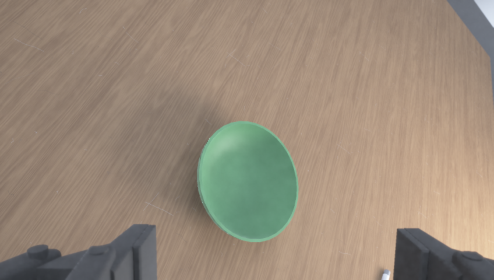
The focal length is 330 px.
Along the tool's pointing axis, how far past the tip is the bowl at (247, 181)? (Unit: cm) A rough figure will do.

30cm along the approach axis.

